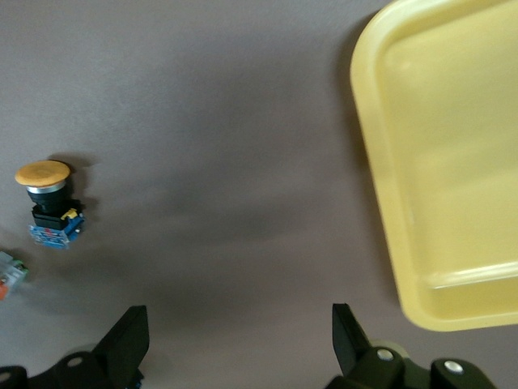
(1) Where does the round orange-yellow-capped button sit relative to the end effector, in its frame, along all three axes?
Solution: 16.9 centimeters left, then 6.7 centimeters up, then 10.3 centimeters forward.
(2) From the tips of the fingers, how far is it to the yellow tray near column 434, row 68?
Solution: About 19.5 centimeters.
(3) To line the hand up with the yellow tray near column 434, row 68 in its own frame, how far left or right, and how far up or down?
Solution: 12.6 centimeters right, then 13.8 centimeters up.
